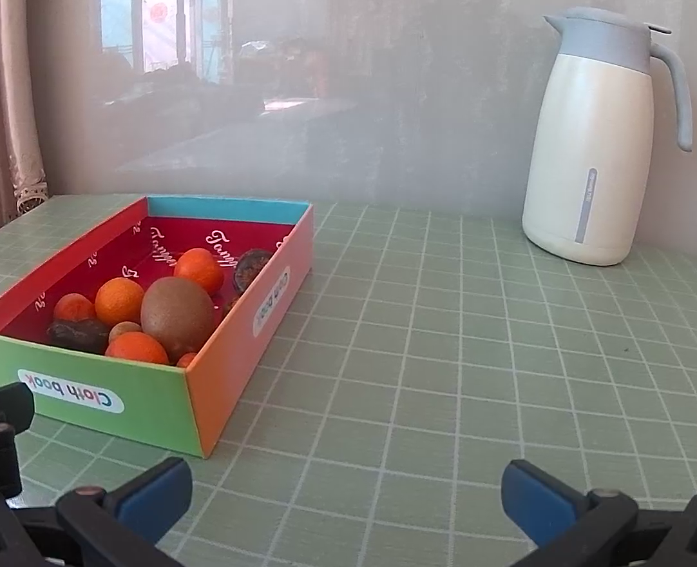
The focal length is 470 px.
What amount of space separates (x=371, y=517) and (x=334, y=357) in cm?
12.9

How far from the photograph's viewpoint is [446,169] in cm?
58.4

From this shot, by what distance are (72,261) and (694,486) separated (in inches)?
17.81

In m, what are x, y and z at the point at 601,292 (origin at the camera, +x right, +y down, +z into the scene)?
(0.239, 0.002, 0.409)

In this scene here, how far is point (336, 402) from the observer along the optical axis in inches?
10.74

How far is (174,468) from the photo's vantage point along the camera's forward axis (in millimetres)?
109

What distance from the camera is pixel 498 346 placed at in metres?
0.327

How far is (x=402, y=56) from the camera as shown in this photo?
0.536m

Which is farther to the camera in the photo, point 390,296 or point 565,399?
point 390,296

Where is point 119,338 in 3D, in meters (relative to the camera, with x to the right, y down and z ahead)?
(-0.131, 0.028, 0.251)

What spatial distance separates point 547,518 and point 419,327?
256 mm

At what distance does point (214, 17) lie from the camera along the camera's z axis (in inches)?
21.94

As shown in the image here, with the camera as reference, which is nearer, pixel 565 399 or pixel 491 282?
pixel 565 399

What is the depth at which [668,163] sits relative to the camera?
49.6cm

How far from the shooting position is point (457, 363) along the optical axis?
0.309 m

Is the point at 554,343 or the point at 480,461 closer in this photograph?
the point at 480,461

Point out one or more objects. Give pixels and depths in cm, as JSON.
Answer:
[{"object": "white thermos jug", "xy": [595, 138], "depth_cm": 40.9}]

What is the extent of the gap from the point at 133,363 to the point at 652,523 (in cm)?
20.6
